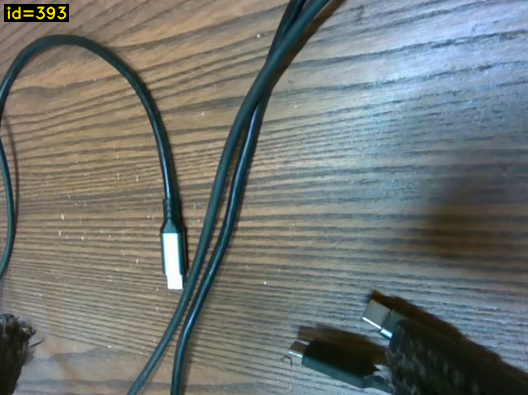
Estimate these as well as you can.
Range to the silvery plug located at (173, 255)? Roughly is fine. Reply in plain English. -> As far as I can tell, the silvery plug located at (173, 255) is 17 cm from the camera.
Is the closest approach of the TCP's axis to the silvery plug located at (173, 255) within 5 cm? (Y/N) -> Y
